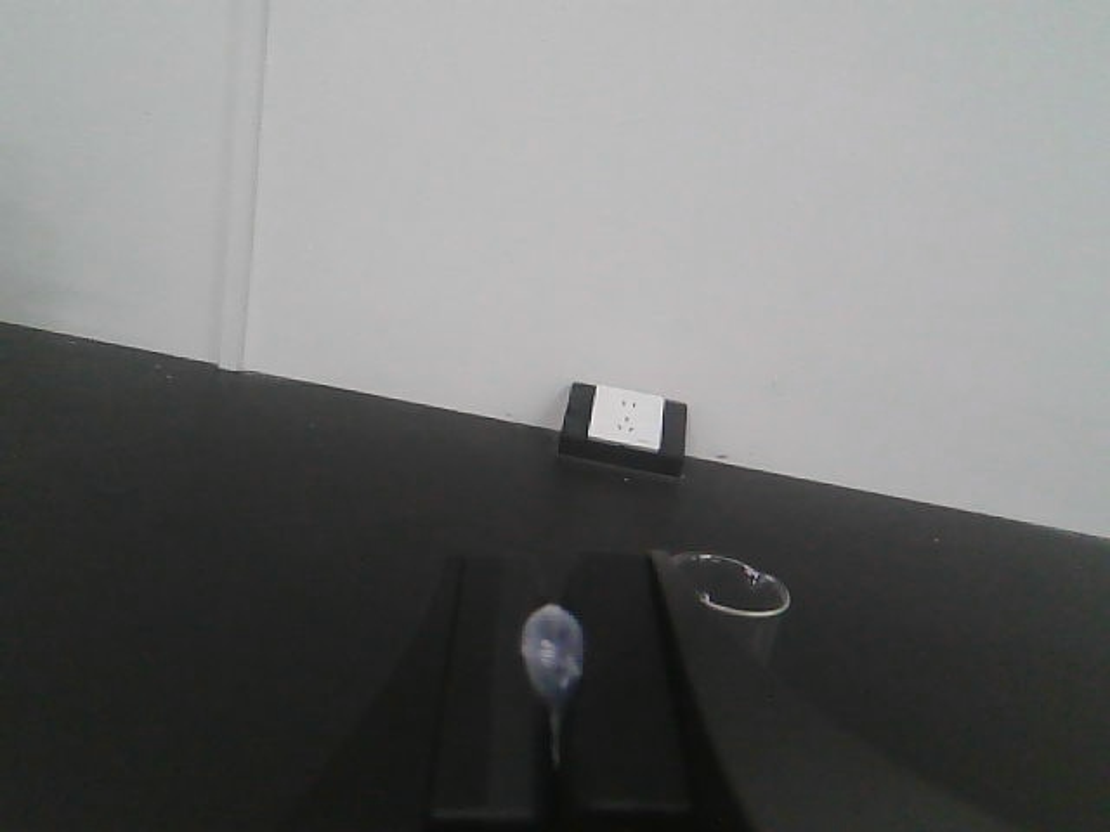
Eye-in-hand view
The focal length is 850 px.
Q: If I'm looking through this camera, how far away is the white wall socket at [626, 416], in meters? Digits only.
A: 1.022
Q: Width of the white wall socket at [626, 416] please. Answer in meters. Digits only.
A: 0.085
